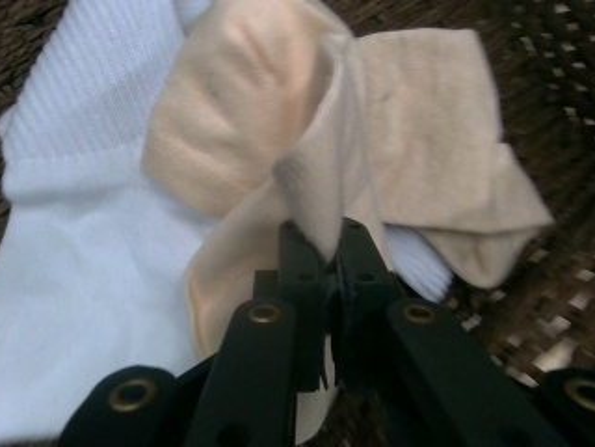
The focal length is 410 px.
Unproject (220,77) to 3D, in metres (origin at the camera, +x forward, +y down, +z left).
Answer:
(0.102, -0.037, 0.020)

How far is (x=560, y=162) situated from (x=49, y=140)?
0.784 feet

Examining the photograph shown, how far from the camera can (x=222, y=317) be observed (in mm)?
116

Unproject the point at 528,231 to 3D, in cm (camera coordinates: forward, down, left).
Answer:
(19.1, 0.4, -10.7)

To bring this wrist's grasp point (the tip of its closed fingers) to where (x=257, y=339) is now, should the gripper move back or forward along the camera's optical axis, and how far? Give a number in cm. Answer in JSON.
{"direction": "back", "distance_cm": 4.9}

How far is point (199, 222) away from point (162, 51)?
0.06 meters

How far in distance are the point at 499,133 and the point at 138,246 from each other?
151 mm

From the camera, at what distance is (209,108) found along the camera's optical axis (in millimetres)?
104

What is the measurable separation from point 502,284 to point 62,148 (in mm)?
193

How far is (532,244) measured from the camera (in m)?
0.21

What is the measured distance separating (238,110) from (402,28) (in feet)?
0.43

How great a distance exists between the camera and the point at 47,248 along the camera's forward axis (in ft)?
0.44

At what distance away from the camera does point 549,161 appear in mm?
218

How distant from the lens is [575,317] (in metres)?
0.15

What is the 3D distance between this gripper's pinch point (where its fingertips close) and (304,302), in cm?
3.6

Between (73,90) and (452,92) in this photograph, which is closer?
(73,90)

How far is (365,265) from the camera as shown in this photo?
86mm

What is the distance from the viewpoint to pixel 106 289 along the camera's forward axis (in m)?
0.14

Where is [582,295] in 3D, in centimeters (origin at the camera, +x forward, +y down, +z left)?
(15.8, 2.7, -10.9)

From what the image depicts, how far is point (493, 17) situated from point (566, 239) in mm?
118

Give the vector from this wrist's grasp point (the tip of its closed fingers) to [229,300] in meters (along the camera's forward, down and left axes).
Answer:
(0.002, 0.015, 0.025)

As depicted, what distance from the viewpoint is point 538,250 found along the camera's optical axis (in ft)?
0.67

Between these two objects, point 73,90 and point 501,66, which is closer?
point 73,90

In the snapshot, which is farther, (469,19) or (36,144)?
(469,19)

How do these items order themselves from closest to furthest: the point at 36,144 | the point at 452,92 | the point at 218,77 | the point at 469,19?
the point at 218,77, the point at 36,144, the point at 452,92, the point at 469,19

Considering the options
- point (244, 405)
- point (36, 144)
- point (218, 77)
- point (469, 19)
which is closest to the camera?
point (244, 405)

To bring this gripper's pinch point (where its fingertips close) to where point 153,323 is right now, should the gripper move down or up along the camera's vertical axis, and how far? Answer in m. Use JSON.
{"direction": "down", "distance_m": 0.027}
